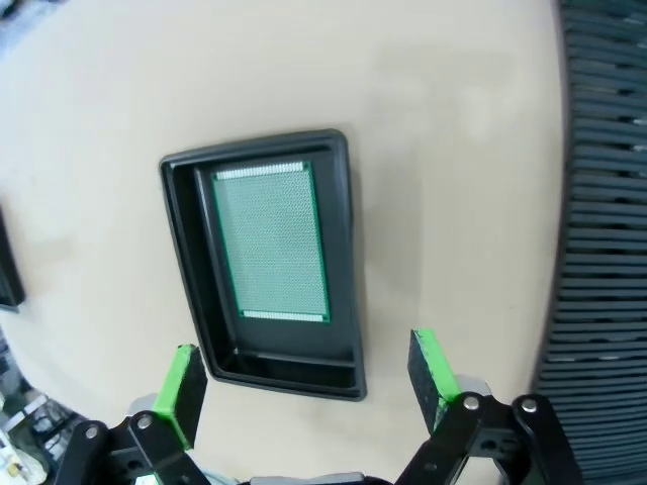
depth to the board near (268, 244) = 27 centimeters.
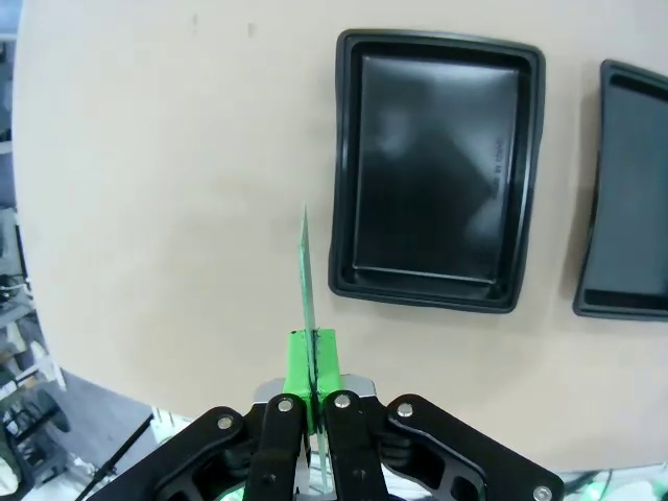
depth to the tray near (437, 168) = 26 centimeters.
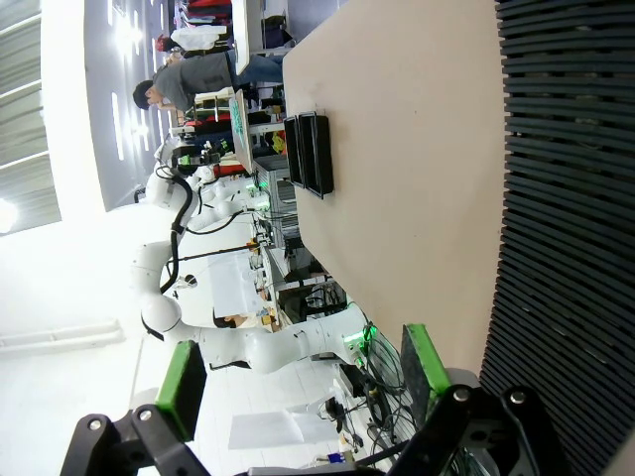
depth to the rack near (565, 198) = 21 centimeters.
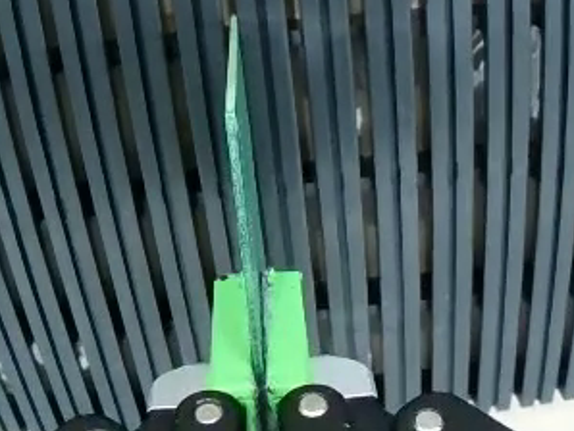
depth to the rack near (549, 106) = 18 centimeters.
